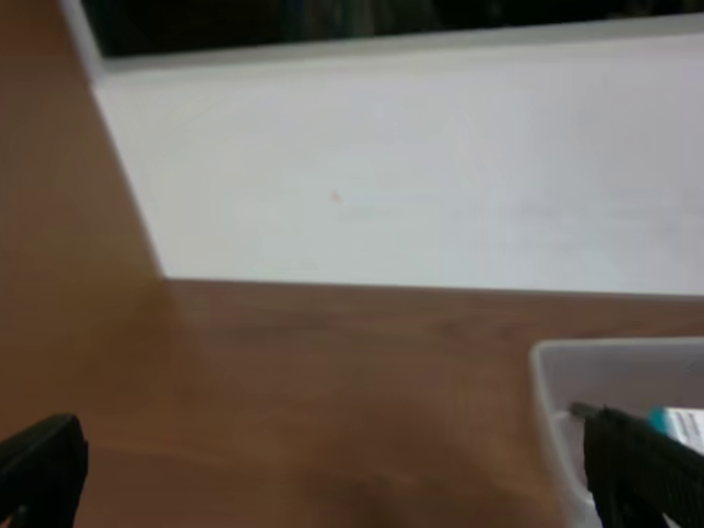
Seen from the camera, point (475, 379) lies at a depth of 24 in.
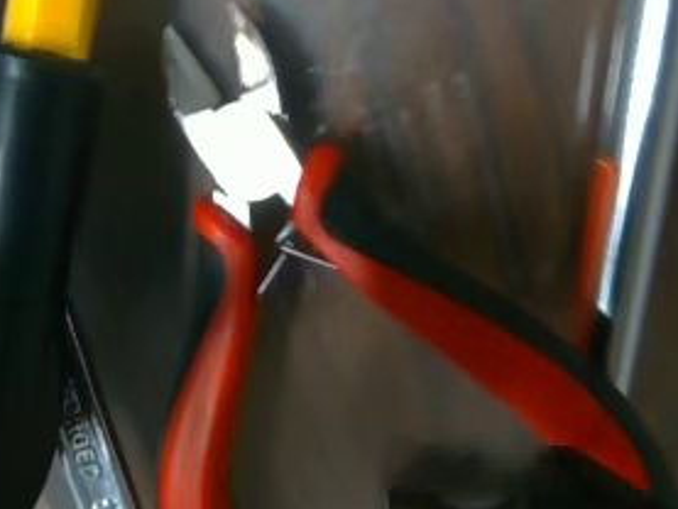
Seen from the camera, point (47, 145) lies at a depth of 4 in.
